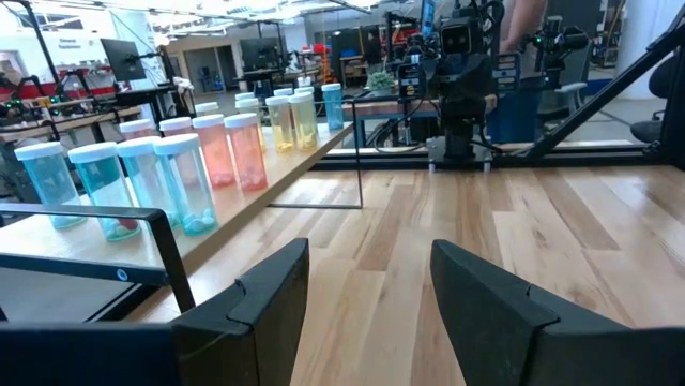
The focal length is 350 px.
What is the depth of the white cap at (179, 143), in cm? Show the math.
True size ~ 2.5 cm
Opposite edges: (154, 148), (198, 141)
Size in pixels = sqrt((198 - 154)**2 + (148 - 141)**2) = 45 px
Depth = focal length * true size / size in pixels = 350 * 2.5 / 45 = 19.4 cm
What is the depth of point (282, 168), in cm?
33.8
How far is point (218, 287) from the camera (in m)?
0.42
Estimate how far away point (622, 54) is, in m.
4.47
